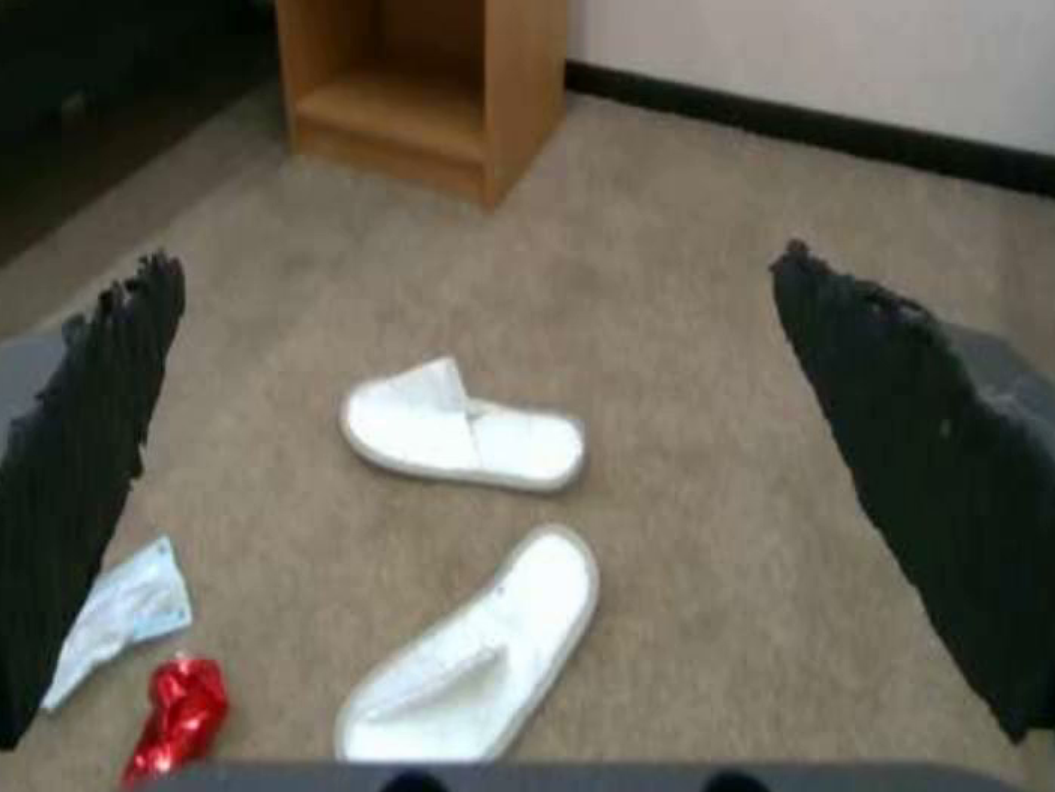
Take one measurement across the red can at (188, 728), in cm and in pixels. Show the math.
Physical size ~ 5.8 cm
Endpoints: (147, 716), (216, 736)
Apparent size = sqrt((216 - 147)**2 + (736 - 716)**2) = 72 px
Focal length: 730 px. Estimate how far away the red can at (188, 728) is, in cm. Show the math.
Depth = focal length * physical size / apparent size = 730 * 5.8 / 72 = 58.8 cm
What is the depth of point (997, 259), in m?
0.995
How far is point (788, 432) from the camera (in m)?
0.801
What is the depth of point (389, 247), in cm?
109.8
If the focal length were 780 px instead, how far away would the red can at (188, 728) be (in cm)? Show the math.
Depth = focal length * physical size / apparent size = 780 * 5.8 / 72 = 62.8 cm
